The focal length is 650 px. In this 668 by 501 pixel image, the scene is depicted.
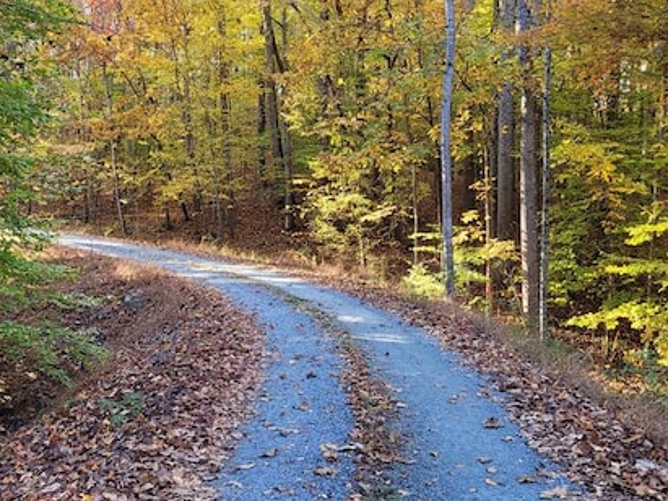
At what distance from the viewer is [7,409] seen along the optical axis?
11.4 m

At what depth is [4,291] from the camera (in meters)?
9.42

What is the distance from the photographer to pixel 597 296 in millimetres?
18371

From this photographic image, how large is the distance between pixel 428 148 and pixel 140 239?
1302 cm

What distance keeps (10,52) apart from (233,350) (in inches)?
208

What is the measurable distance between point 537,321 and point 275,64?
13836 mm

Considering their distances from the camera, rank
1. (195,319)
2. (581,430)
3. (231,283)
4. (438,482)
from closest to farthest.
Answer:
1. (438,482)
2. (581,430)
3. (195,319)
4. (231,283)

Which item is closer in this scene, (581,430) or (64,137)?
(581,430)

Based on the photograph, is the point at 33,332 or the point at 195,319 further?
the point at 195,319

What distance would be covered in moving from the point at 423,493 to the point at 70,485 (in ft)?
9.70

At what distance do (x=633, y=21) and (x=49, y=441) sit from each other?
26.7 feet

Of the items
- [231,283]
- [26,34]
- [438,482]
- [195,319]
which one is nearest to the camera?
[438,482]

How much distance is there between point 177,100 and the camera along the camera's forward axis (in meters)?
23.7

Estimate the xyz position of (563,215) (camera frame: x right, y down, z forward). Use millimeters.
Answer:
(5764, -907, 16933)

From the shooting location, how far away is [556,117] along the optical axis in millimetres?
16078

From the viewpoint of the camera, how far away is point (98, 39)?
1501 cm

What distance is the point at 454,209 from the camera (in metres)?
24.3

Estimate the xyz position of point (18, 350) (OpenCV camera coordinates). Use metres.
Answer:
(-5.25, 1.66, 10.46)

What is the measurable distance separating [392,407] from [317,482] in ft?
6.82

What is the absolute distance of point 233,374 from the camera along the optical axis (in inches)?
332

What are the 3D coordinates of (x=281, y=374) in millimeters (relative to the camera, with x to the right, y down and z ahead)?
(-681, 1595, 8398)

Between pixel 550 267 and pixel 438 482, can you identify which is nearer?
pixel 438 482

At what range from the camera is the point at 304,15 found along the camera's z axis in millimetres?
19837
